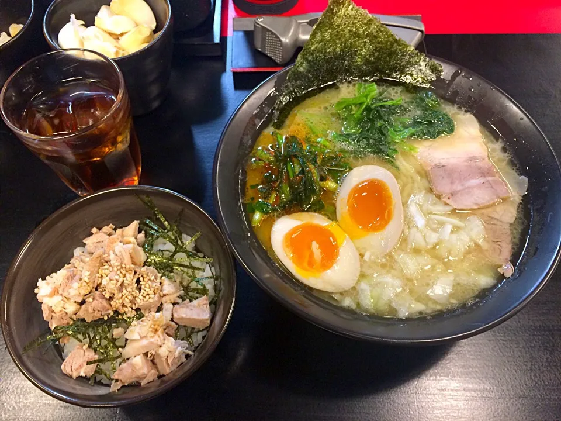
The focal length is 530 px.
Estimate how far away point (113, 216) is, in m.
0.326
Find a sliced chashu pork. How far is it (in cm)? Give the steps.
Position in the image: (463, 168)
Opposite edges: (442, 137), (488, 205)
Apparent span = sqrt((488 - 442)**2 + (205 - 137)**2) = 82 px
Actual span ~ 5.4 cm
Depth = focal length * actual span / apparent span = 530 * 5.4 / 82 = 34.9 cm
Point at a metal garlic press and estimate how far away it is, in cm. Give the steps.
Position in the image: (301, 27)
Opposite edges: (235, 28), (424, 27)
Apparent span = sqrt((424 - 235)**2 + (28 - 27)**2) = 189 px
Actual span ~ 14.5 cm
Depth = focal length * actual span / apparent span = 530 * 14.5 / 189 = 40.7 cm
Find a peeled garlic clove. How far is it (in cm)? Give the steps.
Position in the image: (115, 24)
Opposite edges: (93, 22), (135, 25)
Apparent span = sqrt((135 - 93)**2 + (25 - 22)**2) = 42 px
Actual span ~ 2.8 cm
Depth = focal length * actual span / apparent span = 530 * 2.8 / 42 = 35.3 cm
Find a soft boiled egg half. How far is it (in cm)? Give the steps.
Position in the image: (316, 251)
Opposite edges: (276, 221), (356, 282)
Apparent span = sqrt((356 - 276)**2 + (282 - 221)**2) = 101 px
Actual span ~ 5.9 cm
Depth = focal length * actual span / apparent span = 530 * 5.9 / 101 = 31.0 cm
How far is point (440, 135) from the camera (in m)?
0.361
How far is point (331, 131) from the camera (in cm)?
36.3
